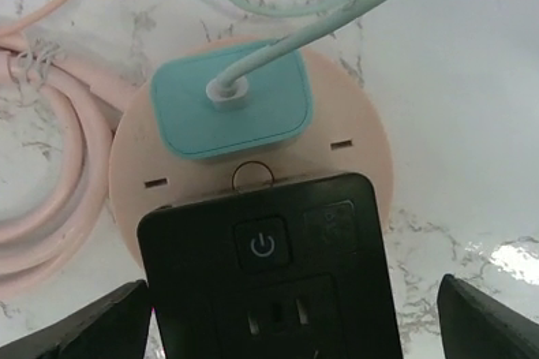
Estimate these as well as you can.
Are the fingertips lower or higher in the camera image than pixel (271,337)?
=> In the camera image, the fingertips appear higher than pixel (271,337).
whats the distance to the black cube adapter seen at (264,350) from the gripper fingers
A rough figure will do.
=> Something like 2 centimetres.
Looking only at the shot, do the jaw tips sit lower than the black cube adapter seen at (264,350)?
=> No.
